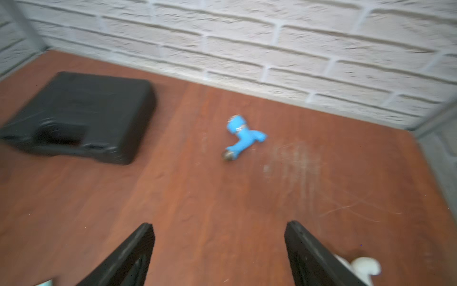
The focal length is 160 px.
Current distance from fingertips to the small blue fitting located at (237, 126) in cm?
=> around 28.4 cm
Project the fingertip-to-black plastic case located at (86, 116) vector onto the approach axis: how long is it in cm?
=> around 22.5 cm
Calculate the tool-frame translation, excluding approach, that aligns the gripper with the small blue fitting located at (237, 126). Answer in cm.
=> right by 3.2 cm, then down by 4.8 cm
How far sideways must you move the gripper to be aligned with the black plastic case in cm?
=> left by 25.8 cm
